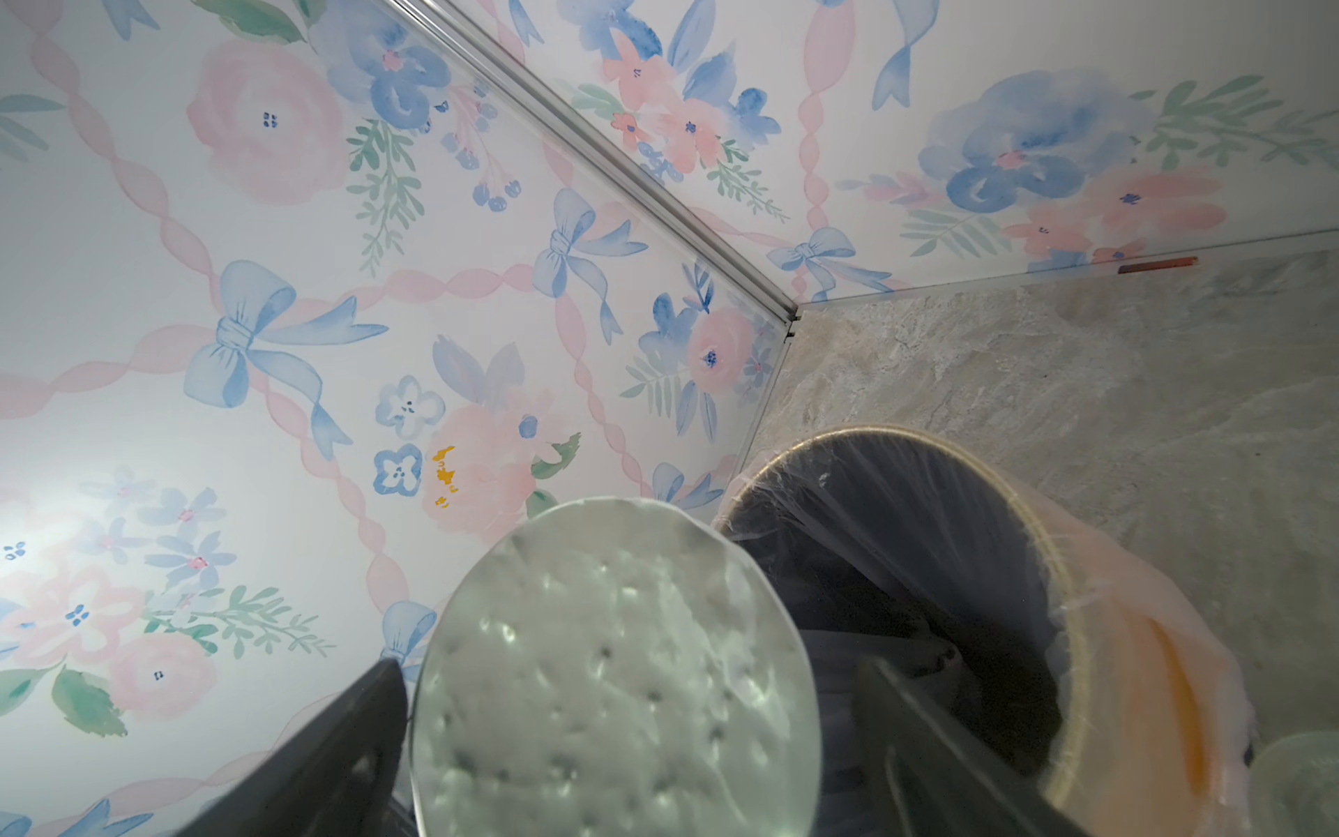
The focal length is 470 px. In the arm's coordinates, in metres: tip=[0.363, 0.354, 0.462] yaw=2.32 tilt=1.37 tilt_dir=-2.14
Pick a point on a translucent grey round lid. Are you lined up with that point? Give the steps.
Translucent grey round lid: pixel (616, 704)
Going straight down, the gripper lands at: (643, 686)
Offset right in the image ≈ -0.002 m
Offset up in the image ≈ -0.004 m
Image right, in the arm's axes = (cos(yaw), sin(yaw)) = (cos(2.32), sin(2.32)) = (-0.681, 0.732)
Image up, in the arm's axes = (-sin(yaw), cos(yaw)) = (-0.732, -0.681)
Move = offset right × image right + offset up × image up = -0.002 × (-0.681, 0.732) + (-0.004) × (-0.732, -0.681) = (0.004, 0.001) m
Goal = tip + move = (0.363, 0.354) + (0.004, 0.001) = (0.367, 0.355) m
Length of the move = √(0.004² + 0.001²) = 0.004 m
Lined up (within 0.02 m)? 0.004 < 0.02, so yes
